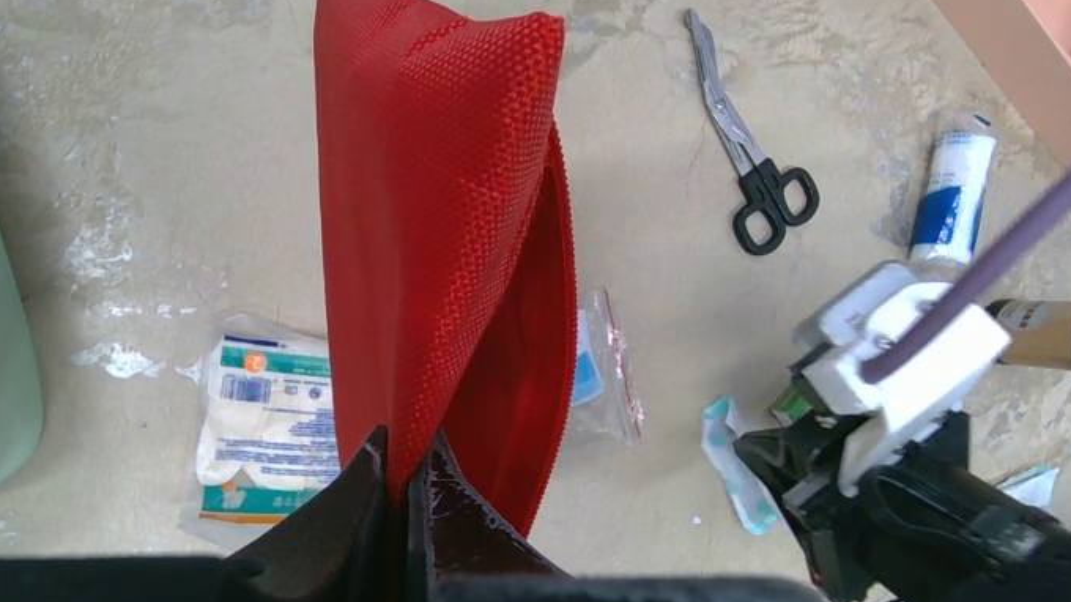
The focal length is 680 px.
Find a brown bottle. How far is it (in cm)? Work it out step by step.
Location: (1056, 330)
Opposite edges: (1044, 366), (1046, 302)
Apparent span = √((1046 − 1044)² + (366 − 302)²) = 64 px
Physical span ≈ 4.1 cm
Distance from the camera = focal length × physical span ÷ apparent span = 680 × 4.1 ÷ 64 = 43.6 cm
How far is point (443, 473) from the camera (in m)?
0.117
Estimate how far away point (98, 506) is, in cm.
31.6
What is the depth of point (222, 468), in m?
0.322
